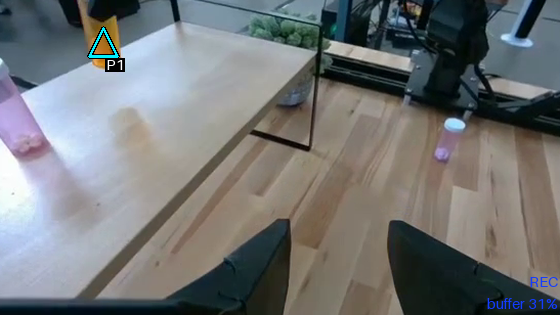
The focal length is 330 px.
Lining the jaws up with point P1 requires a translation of 19.6 centimeters left and 7.0 centimeters up.
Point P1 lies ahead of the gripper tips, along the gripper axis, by 21.2 centimeters.
